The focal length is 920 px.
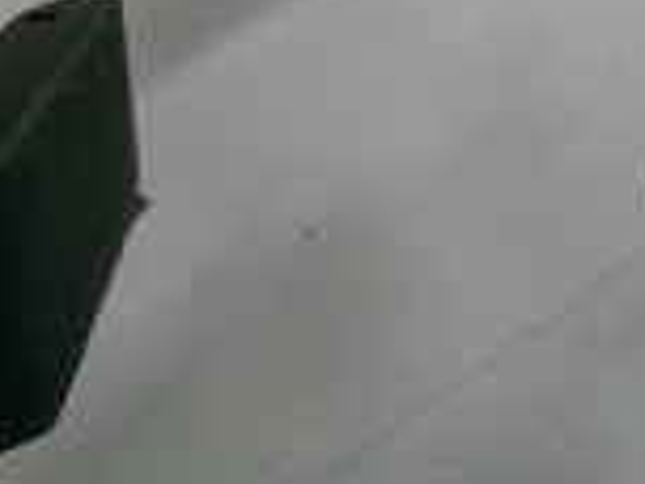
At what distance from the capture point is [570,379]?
0.435ft

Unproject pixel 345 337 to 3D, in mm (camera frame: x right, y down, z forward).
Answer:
(3, 13, 135)

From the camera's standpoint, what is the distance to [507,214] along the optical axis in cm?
14.1

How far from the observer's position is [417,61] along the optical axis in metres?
0.151

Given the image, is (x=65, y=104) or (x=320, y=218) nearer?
(x=65, y=104)

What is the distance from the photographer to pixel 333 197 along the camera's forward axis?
0.467ft

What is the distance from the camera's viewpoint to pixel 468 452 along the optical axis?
0.424ft

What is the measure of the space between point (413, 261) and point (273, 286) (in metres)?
0.021

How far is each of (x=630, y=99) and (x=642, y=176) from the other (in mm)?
14

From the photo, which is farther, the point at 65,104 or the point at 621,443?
the point at 621,443

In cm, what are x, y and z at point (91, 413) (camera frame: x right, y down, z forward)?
(-3.2, 2.3, 13.1)

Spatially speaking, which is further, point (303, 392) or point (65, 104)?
point (303, 392)

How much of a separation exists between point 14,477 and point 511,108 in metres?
0.091

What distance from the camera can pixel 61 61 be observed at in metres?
0.091

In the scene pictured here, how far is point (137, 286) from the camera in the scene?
5.42 inches

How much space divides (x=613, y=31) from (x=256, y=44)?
61 mm

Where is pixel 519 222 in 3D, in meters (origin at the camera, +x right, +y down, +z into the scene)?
(0.030, -0.003, 0.141)

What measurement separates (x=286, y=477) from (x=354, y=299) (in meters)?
0.027

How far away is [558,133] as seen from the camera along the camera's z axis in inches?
5.75

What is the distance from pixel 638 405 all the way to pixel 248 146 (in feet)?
0.227

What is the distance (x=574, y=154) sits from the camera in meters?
0.145
